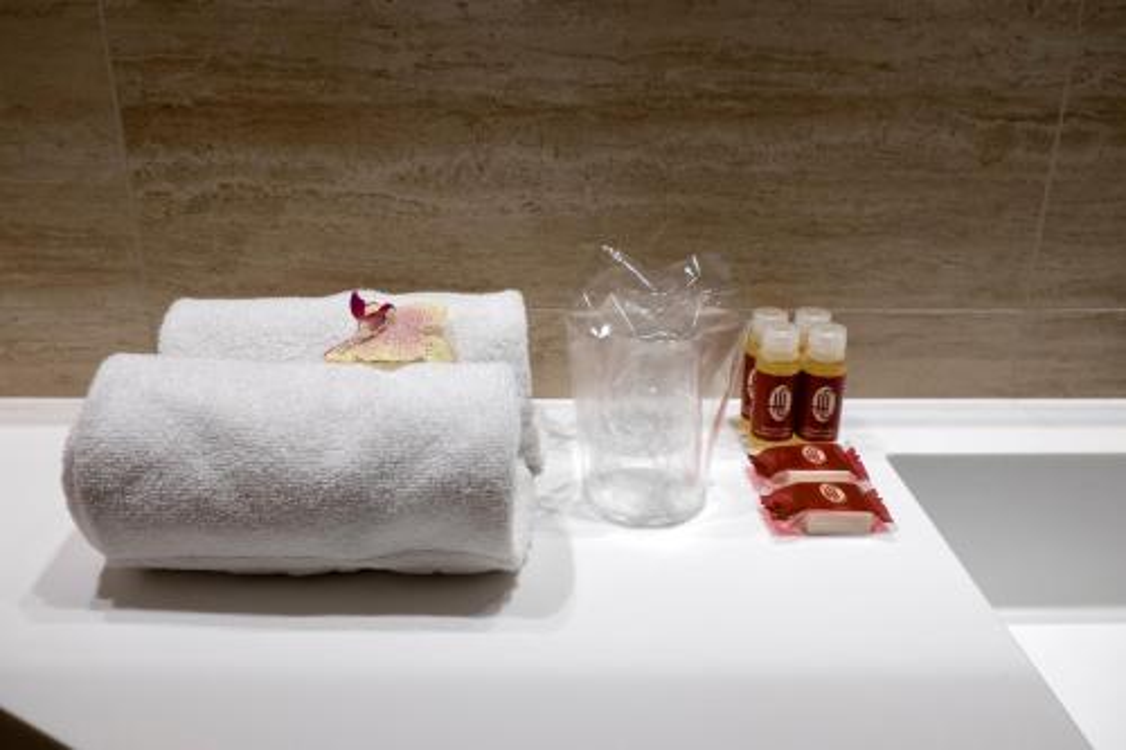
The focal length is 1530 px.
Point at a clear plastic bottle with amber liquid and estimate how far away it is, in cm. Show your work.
Position in the image: (775, 388)
Edges: (769, 447), (784, 323)
Size in the image = sqrt((784 - 769)^2 + (447 - 323)^2) = 125 px
Physical size ≈ 6.8 cm
Depth = focal length * physical size / size in the image = 1530 * 6.8 / 125 = 83.2 cm
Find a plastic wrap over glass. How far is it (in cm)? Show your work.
Position in the image: (651, 384)
Edges: (638, 523), (663, 269)
Size in the image = sqrt((663 - 638)^2 + (523 - 269)^2) = 255 px
Physical size ≈ 14.0 cm
Depth = focal length * physical size / size in the image = 1530 * 14.0 / 255 = 84.0 cm
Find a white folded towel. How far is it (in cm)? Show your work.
Position in the image: (298, 467)
Edges: (64, 458), (528, 476)
Size in the image = sqrt((528 - 64)^2 + (476 - 458)^2) = 464 px
Physical size ≈ 21.2 cm
Depth = focal length * physical size / size in the image = 1530 * 21.2 / 464 = 69.9 cm
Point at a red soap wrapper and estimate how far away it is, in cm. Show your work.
Position in the image: (825, 501)
Edges: (762, 498), (881, 501)
Size in the image = sqrt((881 - 762)^2 + (501 - 498)^2) = 119 px
Physical size ≈ 6.1 cm
Depth = focal length * physical size / size in the image = 1530 * 6.1 / 119 = 78.4 cm
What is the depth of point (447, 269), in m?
0.862
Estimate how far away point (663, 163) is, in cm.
83.9
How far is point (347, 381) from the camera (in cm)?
72.0
